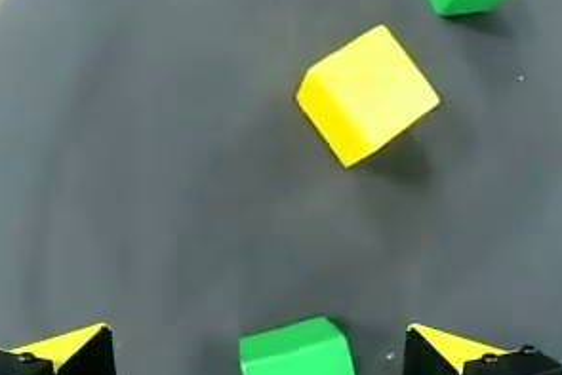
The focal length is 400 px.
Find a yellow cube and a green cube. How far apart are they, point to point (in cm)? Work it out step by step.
Yellow cube: pixel (364, 94), depth ~ 10.7 cm
Green cube: pixel (296, 366), depth ~ 10.0 cm
Difference in the image plane ~ 7.6 cm
Depth difference = 10.7 - 10.0 = 0.7 cm
Total distance = sqrt(difference in the image plane**2 + depth difference**2) = sqrt(7.6**2 + 0.7**2) = 7.6 cm
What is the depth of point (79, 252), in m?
0.127
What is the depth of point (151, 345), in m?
0.126
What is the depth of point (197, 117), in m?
0.135
